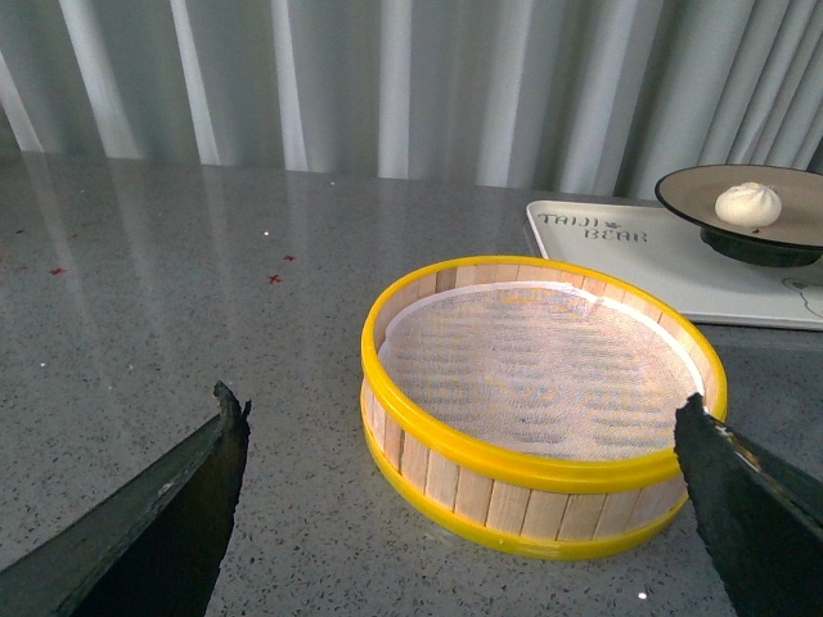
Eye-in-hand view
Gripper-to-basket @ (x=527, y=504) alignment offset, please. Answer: right by 4.7 cm, down by 13.0 cm
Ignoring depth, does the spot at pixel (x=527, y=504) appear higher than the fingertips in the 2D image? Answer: no
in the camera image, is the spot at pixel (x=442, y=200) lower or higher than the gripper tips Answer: higher
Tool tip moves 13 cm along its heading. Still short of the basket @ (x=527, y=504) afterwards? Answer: no
